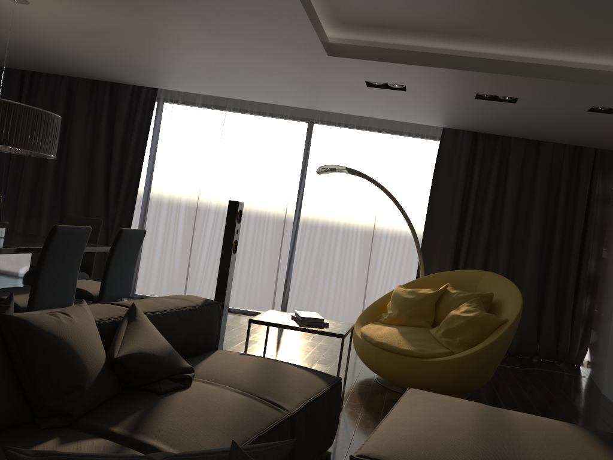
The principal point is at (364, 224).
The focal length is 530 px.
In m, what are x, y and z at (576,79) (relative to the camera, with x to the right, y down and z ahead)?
(1.56, -1.07, 3.87)

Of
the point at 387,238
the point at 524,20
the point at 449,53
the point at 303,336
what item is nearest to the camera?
the point at 524,20

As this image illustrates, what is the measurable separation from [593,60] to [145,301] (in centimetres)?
346

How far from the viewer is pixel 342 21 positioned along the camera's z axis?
3.84 meters

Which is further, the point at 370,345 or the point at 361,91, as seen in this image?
the point at 361,91

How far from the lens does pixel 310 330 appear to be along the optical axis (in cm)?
316

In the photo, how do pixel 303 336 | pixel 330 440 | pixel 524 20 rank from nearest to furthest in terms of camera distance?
pixel 330 440 < pixel 524 20 < pixel 303 336

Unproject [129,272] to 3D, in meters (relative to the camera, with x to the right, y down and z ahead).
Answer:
(-1.84, 0.37, 4.12)

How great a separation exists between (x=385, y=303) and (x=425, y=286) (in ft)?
1.35

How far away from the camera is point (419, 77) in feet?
14.1

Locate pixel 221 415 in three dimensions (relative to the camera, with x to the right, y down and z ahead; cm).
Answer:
(-53, 71, 196)

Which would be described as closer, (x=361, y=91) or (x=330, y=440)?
(x=330, y=440)

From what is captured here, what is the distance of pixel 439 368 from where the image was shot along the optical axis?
372 cm

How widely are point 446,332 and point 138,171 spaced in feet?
14.3

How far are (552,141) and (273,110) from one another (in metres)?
3.33

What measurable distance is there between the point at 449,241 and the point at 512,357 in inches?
61.2

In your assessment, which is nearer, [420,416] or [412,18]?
[420,416]

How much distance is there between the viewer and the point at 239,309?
645 cm

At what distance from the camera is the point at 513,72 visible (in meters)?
3.92

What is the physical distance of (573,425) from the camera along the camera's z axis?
8.33 ft

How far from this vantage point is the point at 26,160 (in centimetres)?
624

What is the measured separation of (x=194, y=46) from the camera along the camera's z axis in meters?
4.32

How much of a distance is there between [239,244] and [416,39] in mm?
3577
